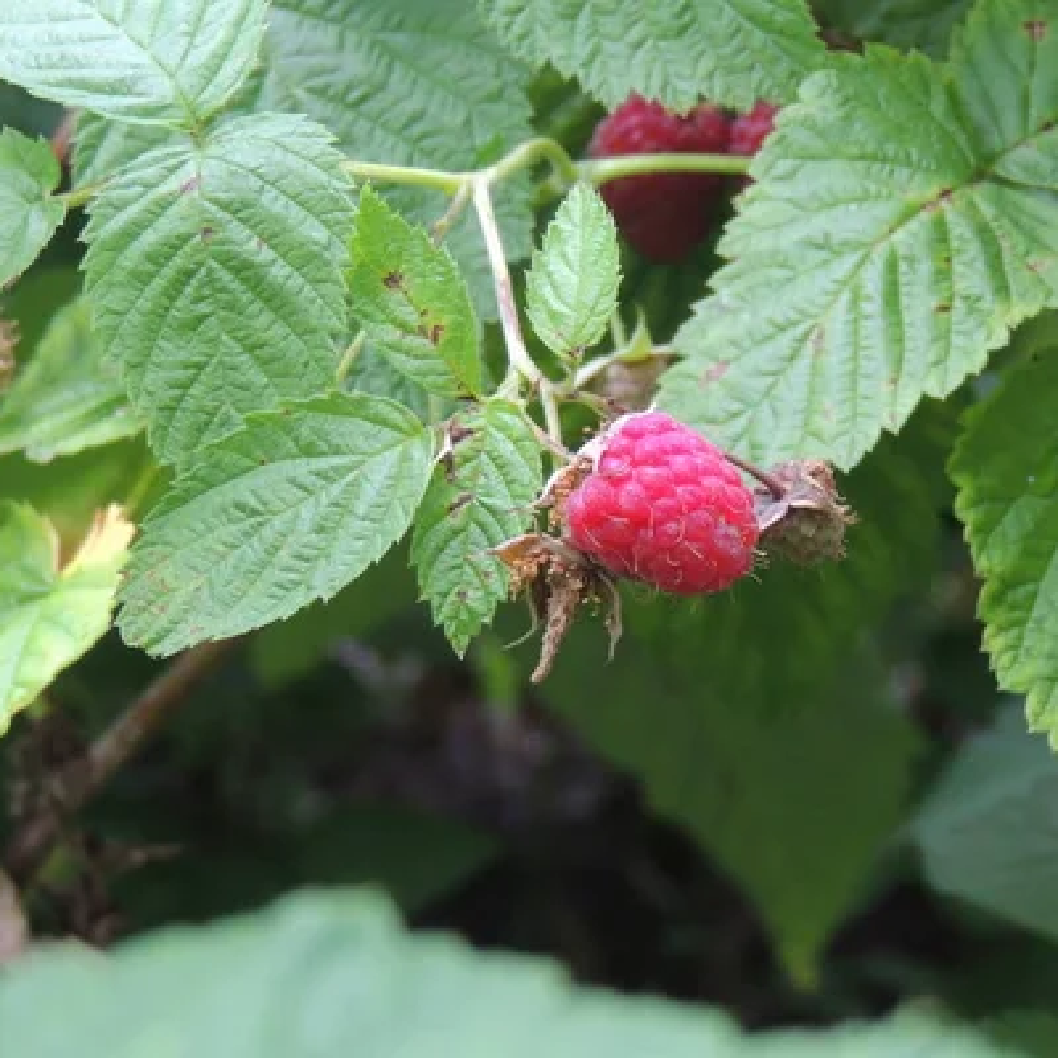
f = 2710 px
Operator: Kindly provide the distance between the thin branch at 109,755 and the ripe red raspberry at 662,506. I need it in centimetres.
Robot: approximately 12.2 cm
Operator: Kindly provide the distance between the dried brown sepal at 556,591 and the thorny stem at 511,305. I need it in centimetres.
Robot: approximately 3.3 cm
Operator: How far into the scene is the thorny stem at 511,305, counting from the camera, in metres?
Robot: approximately 0.256 m
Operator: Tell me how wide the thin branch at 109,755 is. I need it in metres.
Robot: approximately 0.005 m
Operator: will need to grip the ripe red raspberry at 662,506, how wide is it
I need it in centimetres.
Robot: approximately 1.8 cm
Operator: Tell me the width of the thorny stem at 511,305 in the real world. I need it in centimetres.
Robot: approximately 0.2 cm
